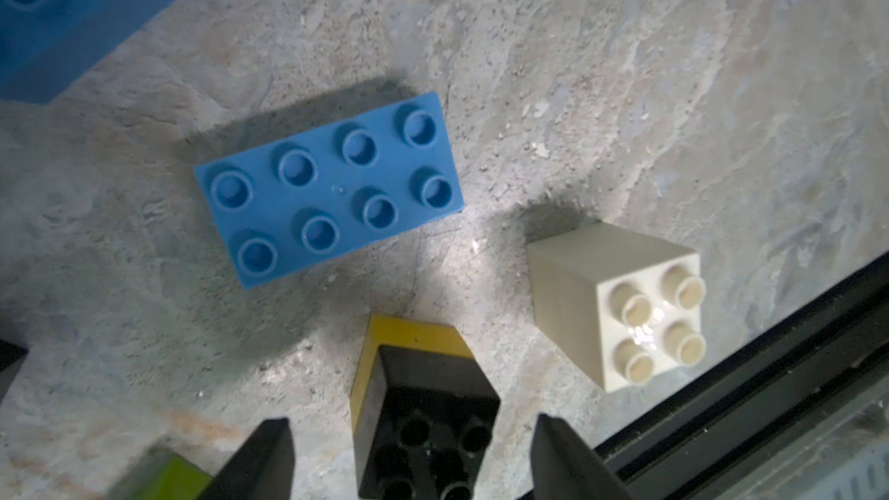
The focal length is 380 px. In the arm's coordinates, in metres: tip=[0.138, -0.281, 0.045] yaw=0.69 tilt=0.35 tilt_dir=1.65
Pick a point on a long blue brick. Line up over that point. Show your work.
Long blue brick: pixel (330, 189)
Where the gripper would land: (411, 435)
Offset right in the image ≈ -0.017 m
Offset up in the image ≈ 0.057 m
Image right, in the arm's axes = (cos(yaw), sin(yaw)) = (cos(0.69), sin(0.69)) = (0.771, 0.637)
Image up, in the arm's axes = (-sin(yaw), cos(yaw)) = (-0.637, 0.771)
Move = offset right × image right + offset up × image up = -0.017 × (0.771, 0.637) + 0.057 × (-0.637, 0.771) = (-0.049, 0.033) m
Goal = tip + move = (0.138, -0.281) + (-0.049, 0.033) = (0.089, -0.248) m
Distance to move = √((-0.049)² + 0.033²) = 0.059 m
Lined up before moving (within 0.02 m)? 0.059 ≥ 0.02, so no
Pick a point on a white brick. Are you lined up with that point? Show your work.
White brick: pixel (621, 297)
Where the gripper would land: (411, 435)
Offset right in the image ≈ 0.057 m
Offset up in the image ≈ 0.030 m
Image right, in the arm's axes = (cos(yaw), sin(yaw)) = (cos(0.69), sin(0.69)) = (0.771, 0.637)
Image up, in the arm's axes = (-sin(yaw), cos(yaw)) = (-0.637, 0.771)
Move = offset right × image right + offset up × image up = 0.057 × (0.771, 0.637) + 0.030 × (-0.637, 0.771) = (0.025, 0.059) m
Goal = tip + move = (0.138, -0.281) + (0.025, 0.059) = (0.163, -0.222) m
Distance to move = √(0.025² + 0.059²) = 0.064 m
Lined up (within 0.02 m)? 0.064 ≥ 0.02, so no
